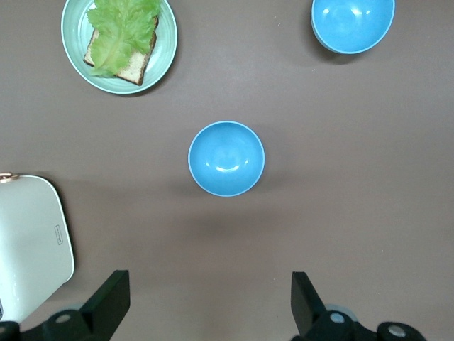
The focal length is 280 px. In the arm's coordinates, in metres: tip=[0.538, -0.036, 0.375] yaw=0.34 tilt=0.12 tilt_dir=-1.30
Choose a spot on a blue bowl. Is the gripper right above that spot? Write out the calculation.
Blue bowl: pixel (225, 155)
Spot straight below the gripper: (225, 165)
Offset right in the picture ≈ 0.001 m
Offset up in the picture ≈ 0.019 m
Picture right, in the arm's axes = (cos(yaw), sin(yaw)) = (cos(0.34), sin(0.34)) = (0.943, 0.333)
Picture up, in the arm's axes = (-sin(yaw), cos(yaw)) = (-0.333, 0.943)
Move = offset right × picture right + offset up × picture up = 0.001 × (0.943, 0.333) + 0.019 × (-0.333, 0.943) = (-0.005, 0.018) m
Goal = tip + move = (0.538, -0.036) + (-0.005, 0.018) = (0.533, -0.018) m
Length of the move = √((-0.005)² + 0.018²) = 0.019 m
Lined up (within 0.02 m)? 0.019 < 0.02, so yes
